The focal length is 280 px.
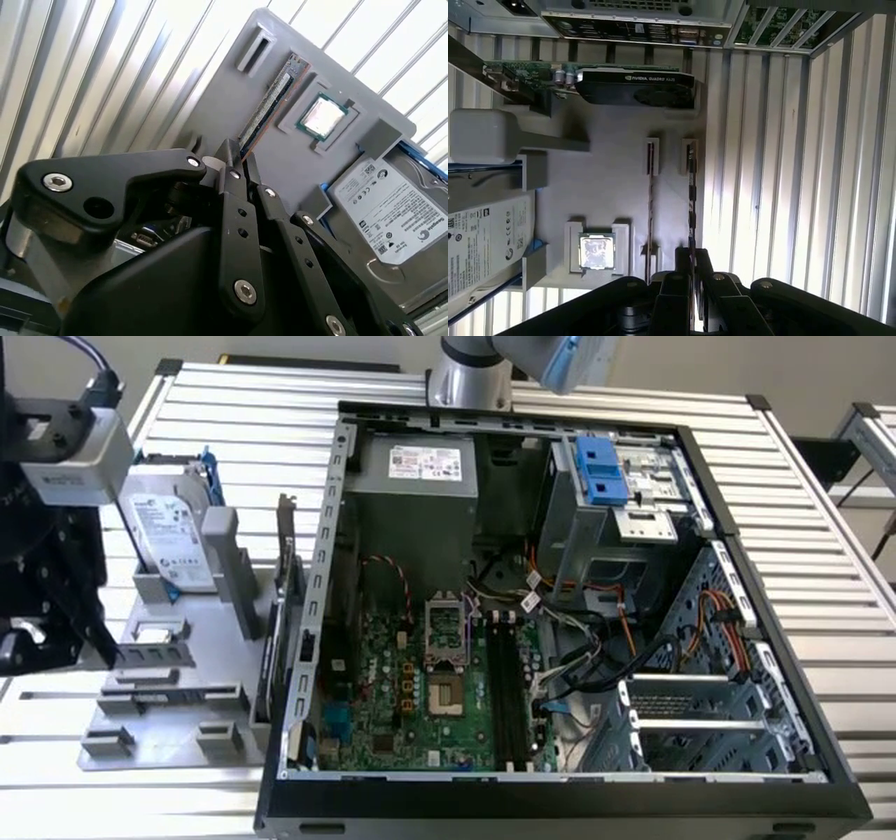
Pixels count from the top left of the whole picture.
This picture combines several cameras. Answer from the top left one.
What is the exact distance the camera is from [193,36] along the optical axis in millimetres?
236

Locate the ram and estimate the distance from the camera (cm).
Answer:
(269, 105), 13.9 cm

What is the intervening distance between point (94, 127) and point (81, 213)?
0.786 feet

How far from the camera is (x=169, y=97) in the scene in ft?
0.858

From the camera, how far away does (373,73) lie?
0.258m

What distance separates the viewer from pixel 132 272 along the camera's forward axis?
62 millimetres

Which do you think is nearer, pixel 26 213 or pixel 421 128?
pixel 26 213

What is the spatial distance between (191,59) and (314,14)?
0.111 metres

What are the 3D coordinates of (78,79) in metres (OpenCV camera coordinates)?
(-0.133, -0.081, 0.251)

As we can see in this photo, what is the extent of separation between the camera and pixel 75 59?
0.243m

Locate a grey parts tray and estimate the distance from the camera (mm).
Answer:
[231,112], 266 mm

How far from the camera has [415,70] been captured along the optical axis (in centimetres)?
25.7

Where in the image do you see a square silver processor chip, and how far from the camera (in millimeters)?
(322, 116), 259 millimeters

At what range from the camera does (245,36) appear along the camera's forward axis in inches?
9.20

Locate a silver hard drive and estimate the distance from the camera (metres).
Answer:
[392, 209], 0.232 metres

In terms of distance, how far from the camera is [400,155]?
249 millimetres

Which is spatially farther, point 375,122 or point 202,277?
point 375,122

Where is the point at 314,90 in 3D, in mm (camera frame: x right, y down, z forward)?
(82, -69, 248)

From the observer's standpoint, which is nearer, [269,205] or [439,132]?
[269,205]

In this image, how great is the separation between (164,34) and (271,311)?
232 millimetres

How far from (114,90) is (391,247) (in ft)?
0.902
